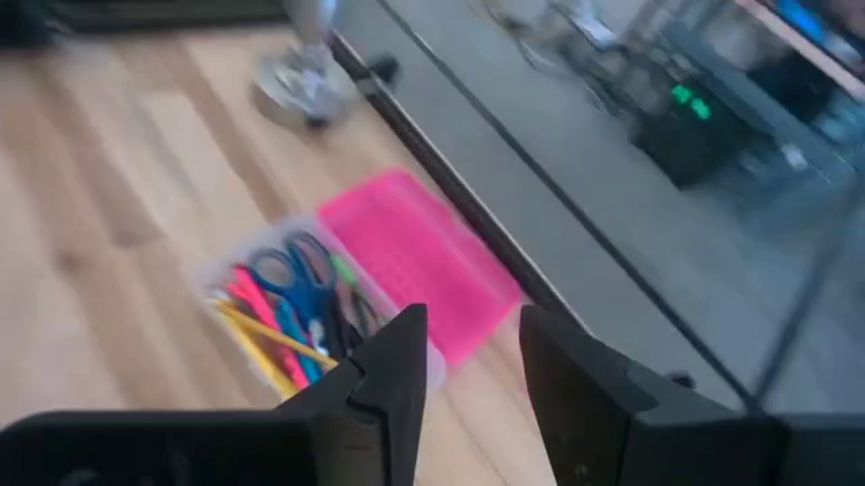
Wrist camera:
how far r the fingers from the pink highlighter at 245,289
343 millimetres
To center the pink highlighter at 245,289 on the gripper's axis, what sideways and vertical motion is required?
183 millimetres to the left; 121 millimetres down
